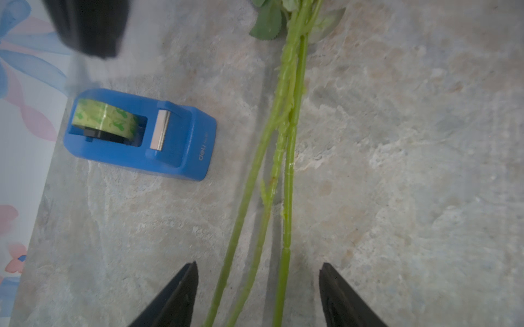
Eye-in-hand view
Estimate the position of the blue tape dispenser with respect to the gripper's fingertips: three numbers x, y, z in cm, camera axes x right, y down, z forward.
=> -9.4, -7.5, 4.5
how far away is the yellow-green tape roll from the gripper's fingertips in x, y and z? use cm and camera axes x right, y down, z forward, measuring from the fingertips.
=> -11.0, -8.3, 3.0
